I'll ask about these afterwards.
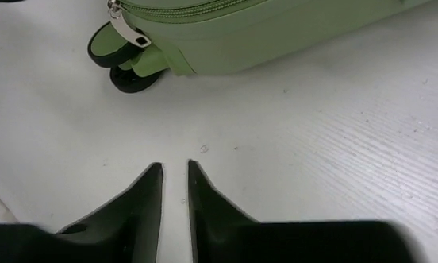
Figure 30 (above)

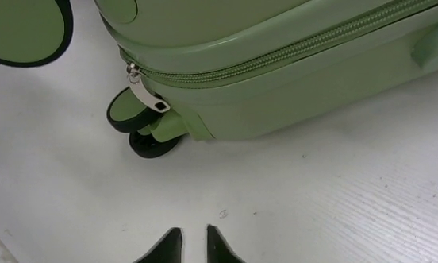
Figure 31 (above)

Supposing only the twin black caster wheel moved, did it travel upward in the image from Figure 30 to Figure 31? no
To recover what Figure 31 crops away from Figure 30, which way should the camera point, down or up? down
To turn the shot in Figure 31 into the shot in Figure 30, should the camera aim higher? no
